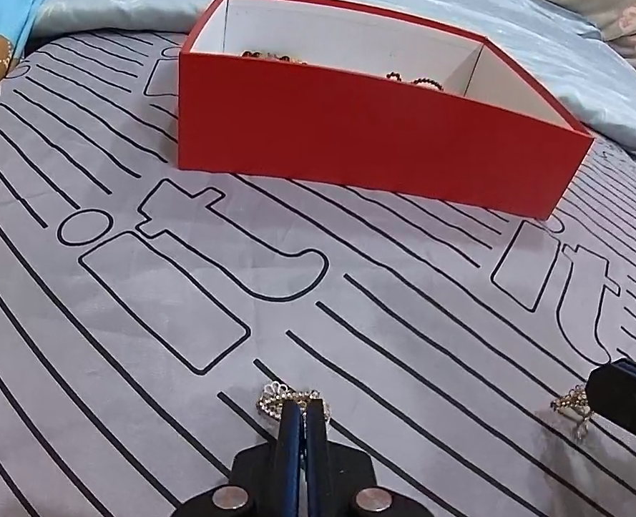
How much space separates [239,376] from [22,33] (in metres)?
0.405

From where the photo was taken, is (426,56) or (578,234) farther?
(426,56)

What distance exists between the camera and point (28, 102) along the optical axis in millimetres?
251

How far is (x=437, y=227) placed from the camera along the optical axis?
0.226m

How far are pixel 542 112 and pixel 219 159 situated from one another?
218 millimetres

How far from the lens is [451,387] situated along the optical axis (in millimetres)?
162

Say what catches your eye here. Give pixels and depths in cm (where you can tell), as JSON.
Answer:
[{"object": "striped bed", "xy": [16, 377], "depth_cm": 12.6}, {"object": "shiny silver earring", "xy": [272, 404]}]

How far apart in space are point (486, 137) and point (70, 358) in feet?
0.714

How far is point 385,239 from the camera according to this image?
0.693 feet

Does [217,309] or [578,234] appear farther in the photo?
[578,234]

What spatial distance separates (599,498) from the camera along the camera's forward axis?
13.5 centimetres

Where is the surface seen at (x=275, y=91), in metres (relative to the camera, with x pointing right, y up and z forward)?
(-0.019, 0.078, 0.194)

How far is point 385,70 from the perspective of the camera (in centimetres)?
36.3

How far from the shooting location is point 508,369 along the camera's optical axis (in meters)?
0.173

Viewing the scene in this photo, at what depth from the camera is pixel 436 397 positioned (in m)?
0.157

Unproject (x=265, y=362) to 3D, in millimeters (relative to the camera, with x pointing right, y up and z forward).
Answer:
(-19, -37, 154)

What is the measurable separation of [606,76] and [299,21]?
633mm
